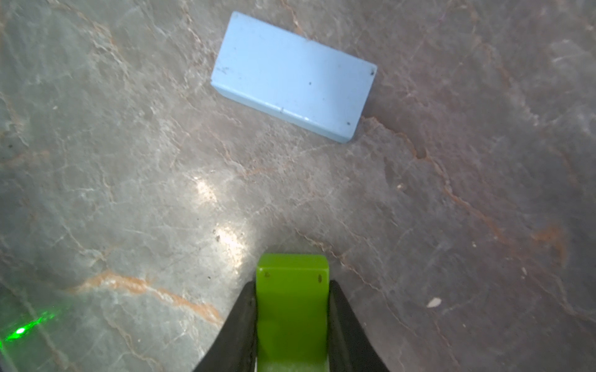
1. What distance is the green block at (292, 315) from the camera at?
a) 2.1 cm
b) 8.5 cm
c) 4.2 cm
b
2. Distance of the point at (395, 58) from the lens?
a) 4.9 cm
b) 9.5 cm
b
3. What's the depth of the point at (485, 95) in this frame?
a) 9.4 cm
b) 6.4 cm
a
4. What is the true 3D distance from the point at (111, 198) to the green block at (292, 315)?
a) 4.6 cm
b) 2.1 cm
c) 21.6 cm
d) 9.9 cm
d
